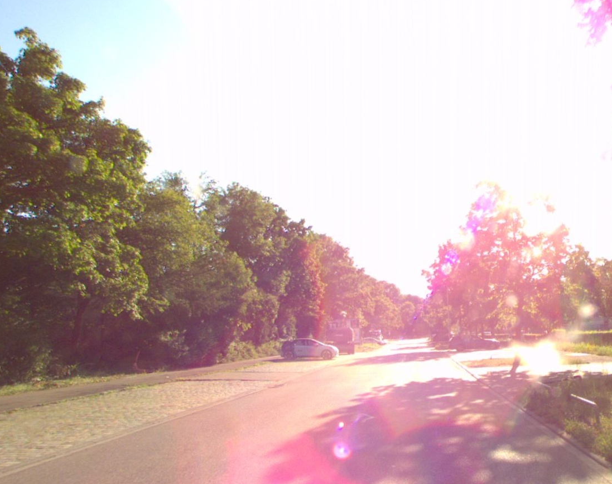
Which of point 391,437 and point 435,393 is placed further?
point 435,393

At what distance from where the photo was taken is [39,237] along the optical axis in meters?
18.5

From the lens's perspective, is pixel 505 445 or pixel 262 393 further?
pixel 262 393

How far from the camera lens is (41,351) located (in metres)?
21.7

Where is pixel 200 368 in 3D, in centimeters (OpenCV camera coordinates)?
(-547, 684, 3013)

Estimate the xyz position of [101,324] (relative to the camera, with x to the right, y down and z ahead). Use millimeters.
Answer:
(-10970, 4702, 32373)

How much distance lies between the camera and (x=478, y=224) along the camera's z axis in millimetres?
25255

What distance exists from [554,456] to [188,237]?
27.5 metres

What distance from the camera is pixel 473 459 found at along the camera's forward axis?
6.04 m

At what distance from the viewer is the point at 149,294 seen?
27.3 metres

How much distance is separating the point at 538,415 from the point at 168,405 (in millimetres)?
9497

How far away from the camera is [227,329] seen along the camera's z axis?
35660mm

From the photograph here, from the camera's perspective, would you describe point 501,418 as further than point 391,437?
Yes

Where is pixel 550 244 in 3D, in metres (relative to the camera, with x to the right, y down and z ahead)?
(12.77, 0.05, 26.66)

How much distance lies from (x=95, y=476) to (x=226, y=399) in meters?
8.84

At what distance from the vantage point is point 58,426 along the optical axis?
37.5 ft

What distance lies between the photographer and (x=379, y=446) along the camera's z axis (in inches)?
272

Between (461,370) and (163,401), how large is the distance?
12509 millimetres

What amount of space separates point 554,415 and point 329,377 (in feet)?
45.6

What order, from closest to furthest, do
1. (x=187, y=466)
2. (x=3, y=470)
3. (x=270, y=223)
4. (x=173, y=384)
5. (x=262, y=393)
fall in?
1. (x=187, y=466)
2. (x=3, y=470)
3. (x=262, y=393)
4. (x=173, y=384)
5. (x=270, y=223)

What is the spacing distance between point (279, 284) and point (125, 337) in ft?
80.3

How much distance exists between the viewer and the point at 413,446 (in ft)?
22.6

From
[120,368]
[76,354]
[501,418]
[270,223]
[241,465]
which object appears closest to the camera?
[241,465]
